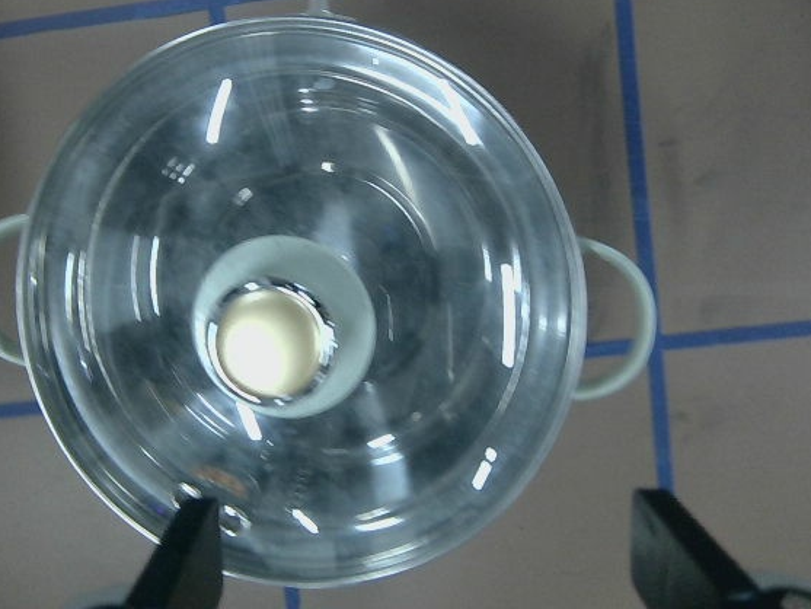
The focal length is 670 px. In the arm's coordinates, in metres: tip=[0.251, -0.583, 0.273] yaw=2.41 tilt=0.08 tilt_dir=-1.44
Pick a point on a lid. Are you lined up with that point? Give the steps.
Lid: at (361, 303)
Where the gripper would land: (417, 360)
Offset right in the image: about -0.023 m
Offset up in the image: about 0.036 m
Image right, in the arm's axes = (cos(yaw), sin(yaw)) = (cos(2.41), sin(2.41)) = (-0.744, 0.668)
Image up, in the arm's axes = (-sin(yaw), cos(yaw)) = (-0.668, -0.744)
Move = offset right * image right + offset up * image up = -0.023 * (-0.744, 0.668) + 0.036 * (-0.668, -0.744) = (-0.007, -0.042) m
New position = tip + move = (0.251, -0.583) + (-0.007, -0.042) = (0.244, -0.625) m
Distance to move = sqrt((-0.007)^2 + (-0.042)^2) = 0.043 m
Lined up (within 0.02 m)? 0.043 >= 0.02, so no
